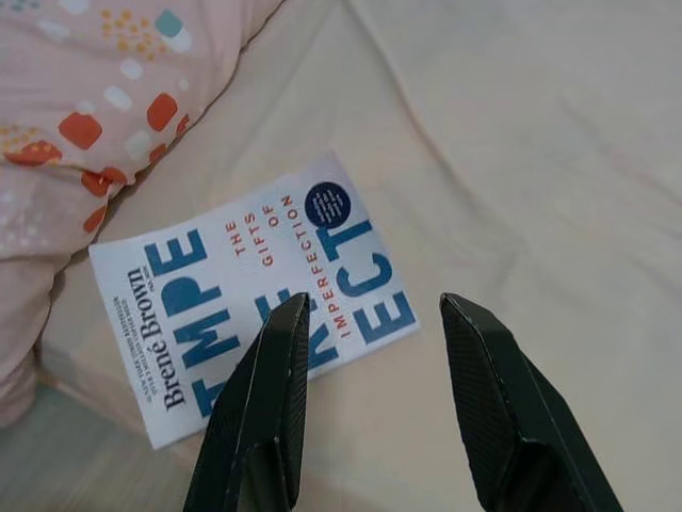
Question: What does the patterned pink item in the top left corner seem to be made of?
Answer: It seems to be made of soft fabric.

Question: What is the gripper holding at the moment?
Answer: Nothing

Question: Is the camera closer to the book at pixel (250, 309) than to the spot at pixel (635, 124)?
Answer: yes

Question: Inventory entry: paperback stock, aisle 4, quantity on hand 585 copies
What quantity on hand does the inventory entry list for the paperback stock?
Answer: 585 copies

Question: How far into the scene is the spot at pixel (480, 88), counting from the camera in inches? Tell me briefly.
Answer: Close to 17.7 inches.

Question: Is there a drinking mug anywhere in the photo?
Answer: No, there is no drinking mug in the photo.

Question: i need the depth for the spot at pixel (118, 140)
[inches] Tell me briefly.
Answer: 14.1 inches.

